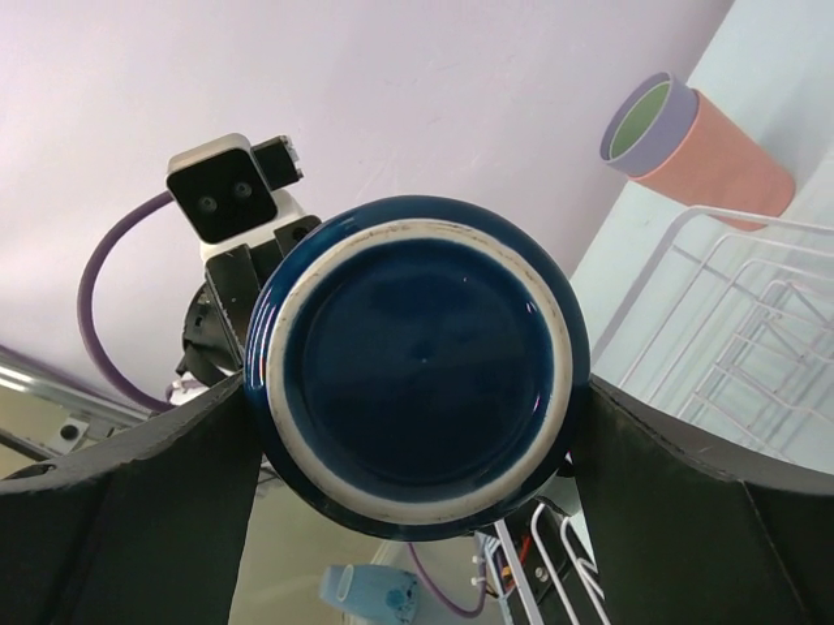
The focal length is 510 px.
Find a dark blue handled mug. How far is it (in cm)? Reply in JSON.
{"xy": [418, 370], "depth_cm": 11.7}
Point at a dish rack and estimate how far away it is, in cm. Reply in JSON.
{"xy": [719, 335], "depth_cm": 45.3}
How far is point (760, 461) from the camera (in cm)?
7.8
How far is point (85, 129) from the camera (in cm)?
70.0
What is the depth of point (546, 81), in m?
0.74
